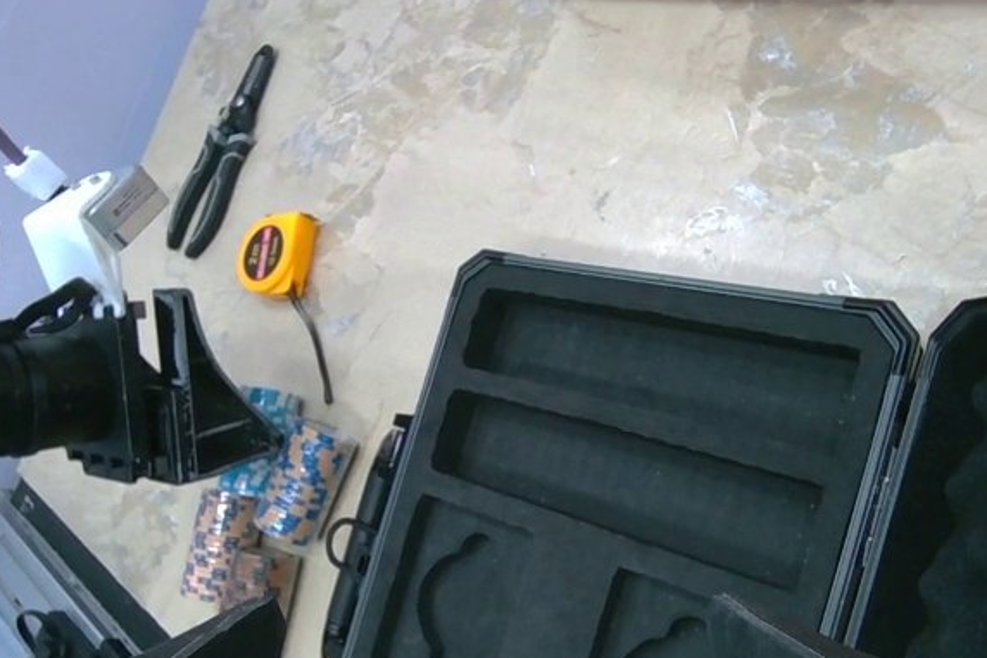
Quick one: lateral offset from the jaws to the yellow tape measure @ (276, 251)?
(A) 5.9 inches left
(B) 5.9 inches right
A
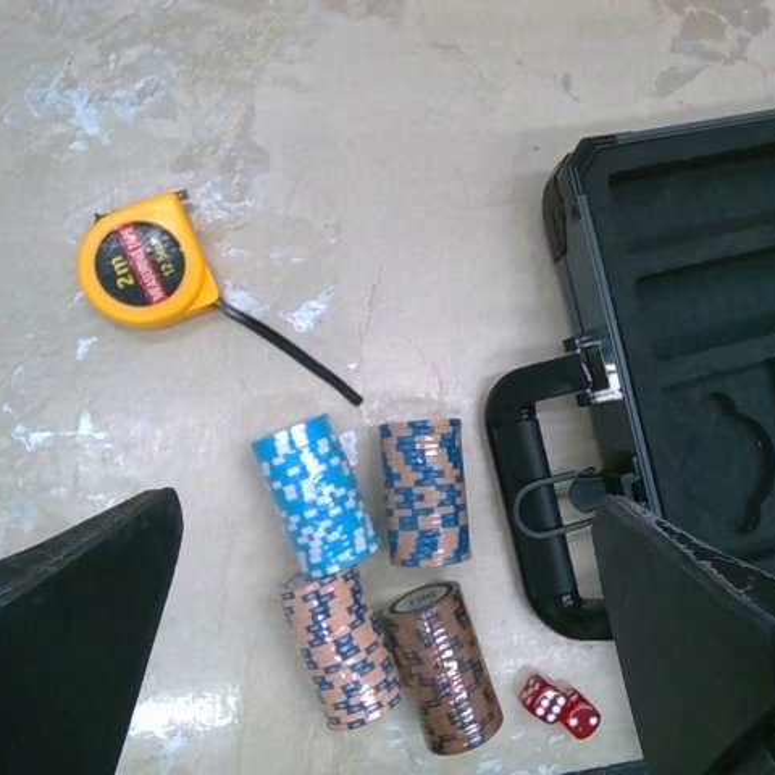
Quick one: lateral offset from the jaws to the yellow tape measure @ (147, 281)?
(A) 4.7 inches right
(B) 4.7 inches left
B
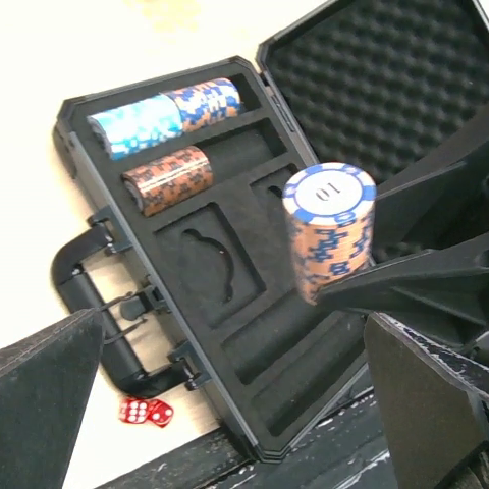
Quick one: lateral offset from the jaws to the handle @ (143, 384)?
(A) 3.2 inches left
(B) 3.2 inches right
A
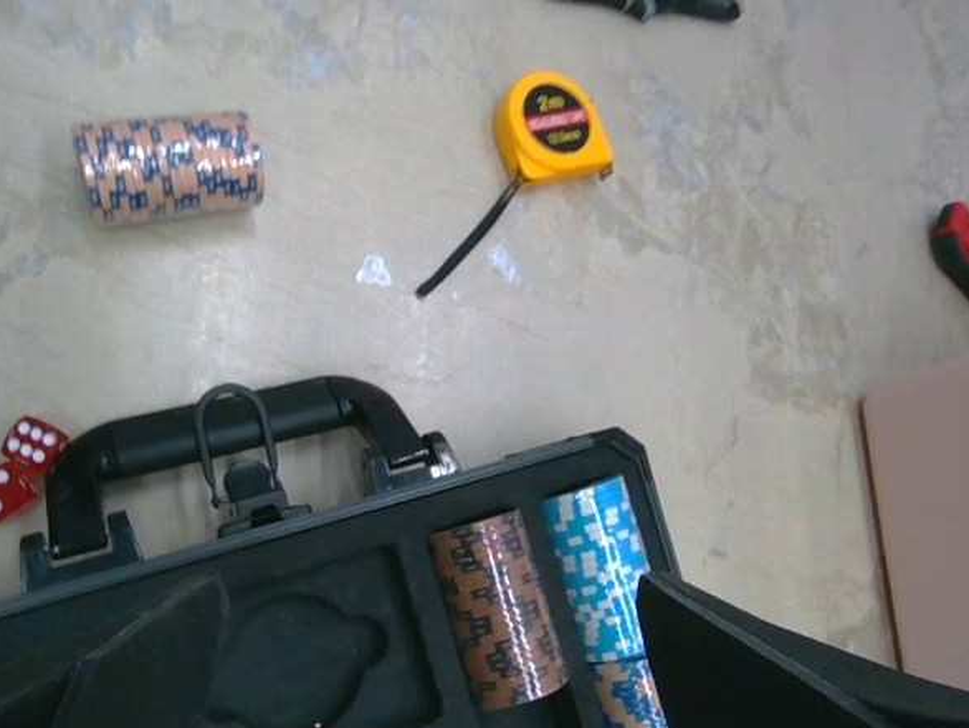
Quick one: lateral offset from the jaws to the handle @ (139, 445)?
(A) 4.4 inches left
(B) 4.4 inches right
A
